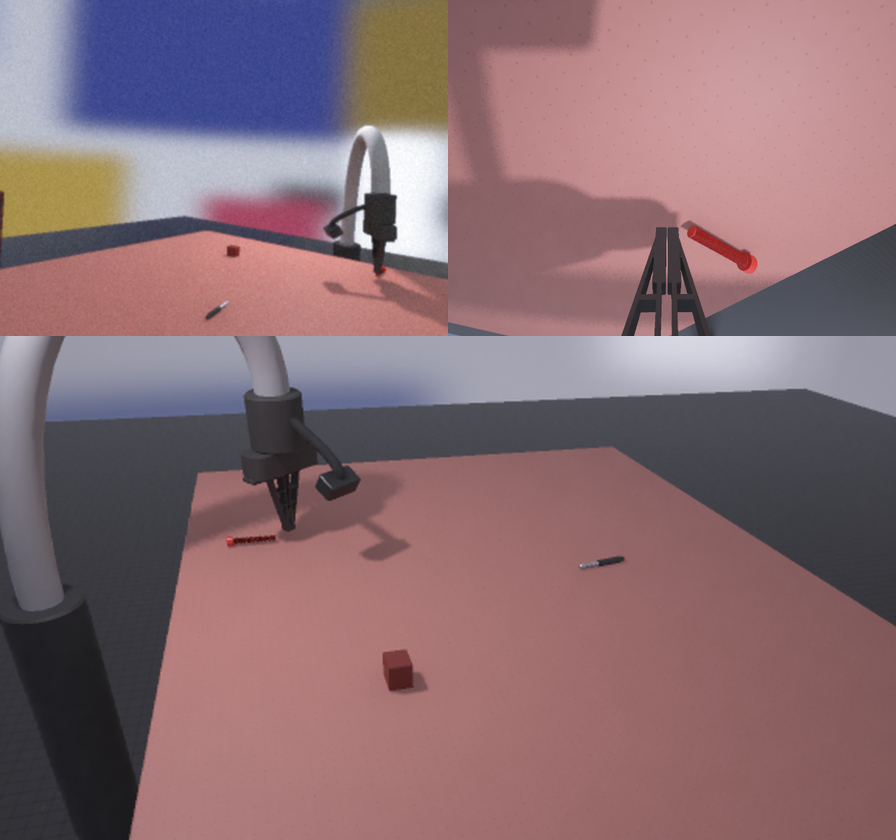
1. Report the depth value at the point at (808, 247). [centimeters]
16.2 cm
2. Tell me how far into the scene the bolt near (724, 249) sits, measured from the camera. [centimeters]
14.7 cm
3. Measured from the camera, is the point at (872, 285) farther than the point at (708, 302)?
yes
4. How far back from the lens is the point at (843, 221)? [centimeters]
14.5 cm
